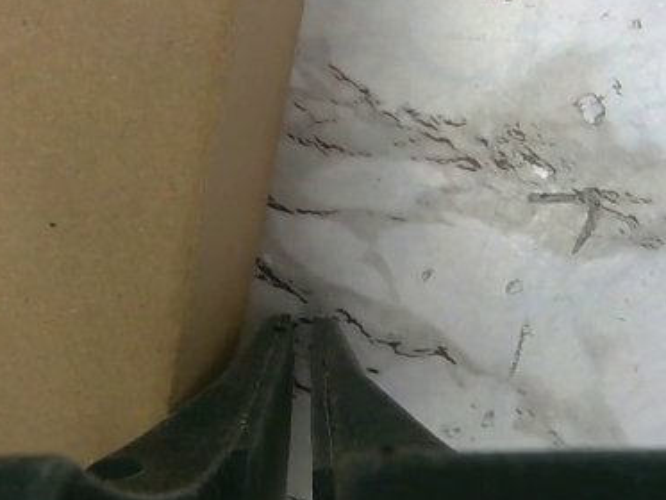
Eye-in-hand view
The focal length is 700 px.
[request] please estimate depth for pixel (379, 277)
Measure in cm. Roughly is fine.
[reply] 15 cm.
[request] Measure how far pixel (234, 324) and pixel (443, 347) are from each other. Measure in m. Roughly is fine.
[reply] 0.05 m.
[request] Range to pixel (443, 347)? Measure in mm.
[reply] 154 mm.
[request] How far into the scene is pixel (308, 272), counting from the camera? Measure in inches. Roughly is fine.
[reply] 6 in.
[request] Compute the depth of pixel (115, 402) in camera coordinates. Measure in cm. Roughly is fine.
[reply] 12 cm.
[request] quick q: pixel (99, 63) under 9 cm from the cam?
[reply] No.
